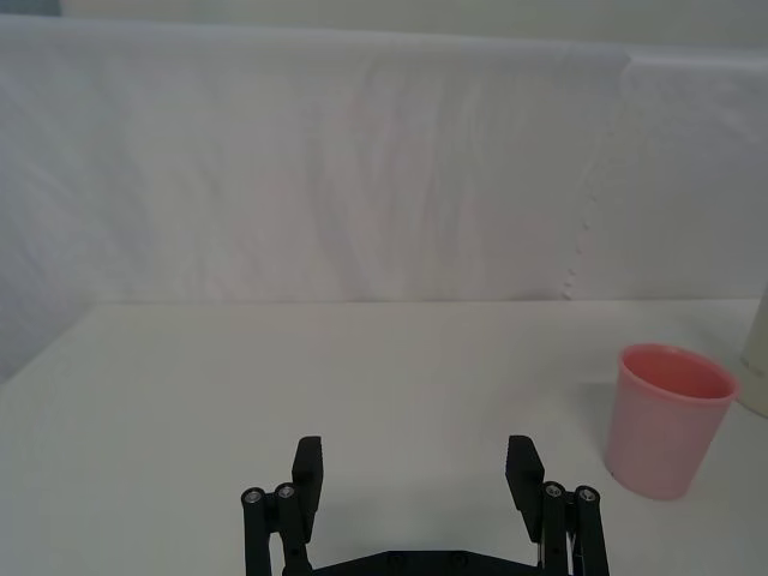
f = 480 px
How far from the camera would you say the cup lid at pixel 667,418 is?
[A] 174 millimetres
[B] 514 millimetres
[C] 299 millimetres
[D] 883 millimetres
[C] 299 millimetres
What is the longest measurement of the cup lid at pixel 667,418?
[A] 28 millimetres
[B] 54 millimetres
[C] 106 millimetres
[C] 106 millimetres
